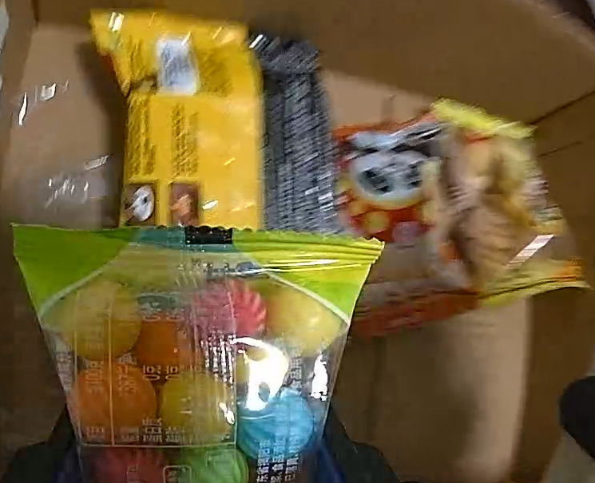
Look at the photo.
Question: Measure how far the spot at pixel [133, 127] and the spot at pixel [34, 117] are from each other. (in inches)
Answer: 2.5 inches

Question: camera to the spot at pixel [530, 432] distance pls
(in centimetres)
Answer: 29.0 centimetres

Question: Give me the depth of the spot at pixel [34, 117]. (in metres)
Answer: 0.212 metres

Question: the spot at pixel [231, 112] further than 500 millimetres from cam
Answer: no

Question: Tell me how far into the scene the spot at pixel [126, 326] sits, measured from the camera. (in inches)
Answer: 3.4 inches

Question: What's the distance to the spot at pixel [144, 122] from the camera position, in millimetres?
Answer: 194 millimetres

